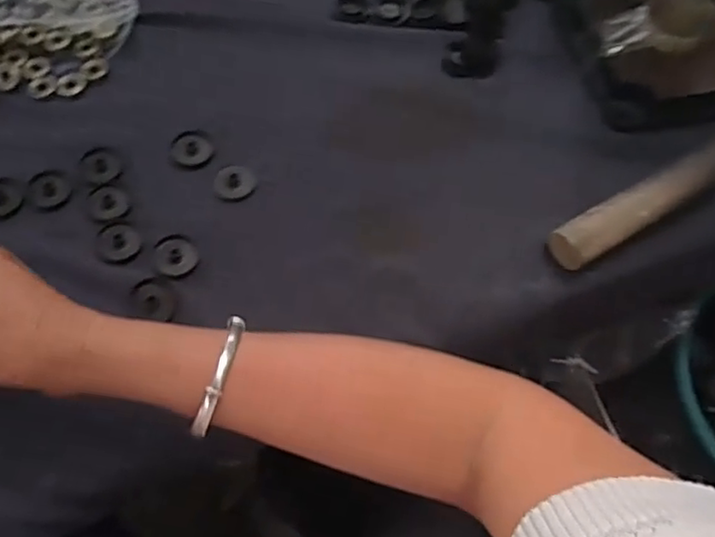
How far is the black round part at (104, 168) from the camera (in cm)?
47.8
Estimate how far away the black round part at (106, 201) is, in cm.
46.4
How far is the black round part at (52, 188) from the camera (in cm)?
47.0
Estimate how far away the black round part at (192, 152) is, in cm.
48.9
